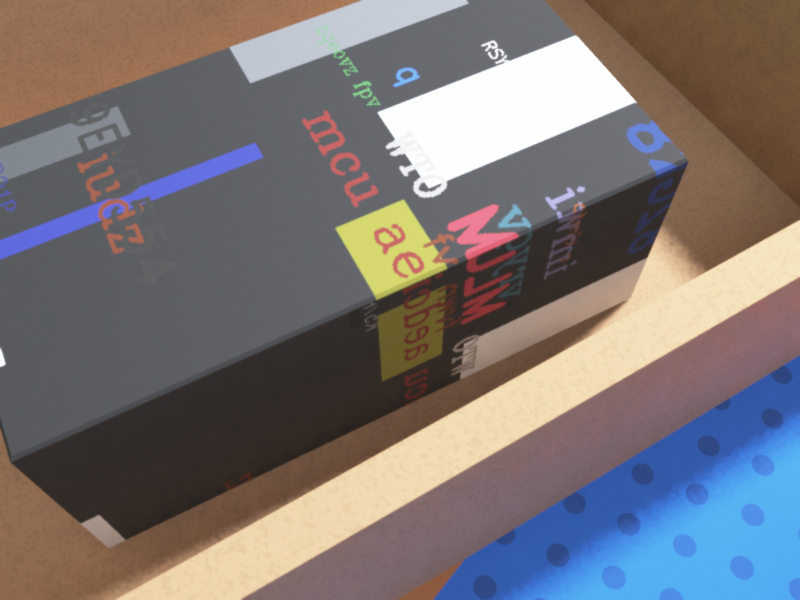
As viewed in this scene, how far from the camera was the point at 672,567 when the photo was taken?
0.732ft

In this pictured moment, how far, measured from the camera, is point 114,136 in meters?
0.211

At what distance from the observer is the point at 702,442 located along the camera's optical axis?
24.1 cm

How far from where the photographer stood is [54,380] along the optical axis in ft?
0.579

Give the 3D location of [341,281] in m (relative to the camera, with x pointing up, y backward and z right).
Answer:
(0.004, -0.188, -0.013)

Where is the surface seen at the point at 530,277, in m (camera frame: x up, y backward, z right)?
(0.006, -0.215, 0.033)

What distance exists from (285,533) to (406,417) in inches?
3.63

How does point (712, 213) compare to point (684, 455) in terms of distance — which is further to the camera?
point (712, 213)

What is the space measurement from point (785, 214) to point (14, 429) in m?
0.235

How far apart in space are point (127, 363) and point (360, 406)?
0.229ft

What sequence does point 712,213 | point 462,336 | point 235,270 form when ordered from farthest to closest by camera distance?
point 712,213
point 462,336
point 235,270

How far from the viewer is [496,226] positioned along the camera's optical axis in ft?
0.641

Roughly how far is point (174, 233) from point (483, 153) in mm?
76

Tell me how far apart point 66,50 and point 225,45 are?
55mm

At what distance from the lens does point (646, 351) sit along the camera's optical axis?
17.1 centimetres

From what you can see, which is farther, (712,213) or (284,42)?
(712,213)

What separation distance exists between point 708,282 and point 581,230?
0.038m

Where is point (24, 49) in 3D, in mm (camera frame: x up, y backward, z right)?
(77, -260, -115)

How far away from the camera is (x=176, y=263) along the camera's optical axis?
0.627 feet

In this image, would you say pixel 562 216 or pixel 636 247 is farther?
pixel 636 247

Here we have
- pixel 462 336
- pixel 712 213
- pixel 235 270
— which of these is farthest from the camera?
pixel 712 213

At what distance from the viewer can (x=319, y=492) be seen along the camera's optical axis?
0.157 metres

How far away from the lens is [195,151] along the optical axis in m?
0.208
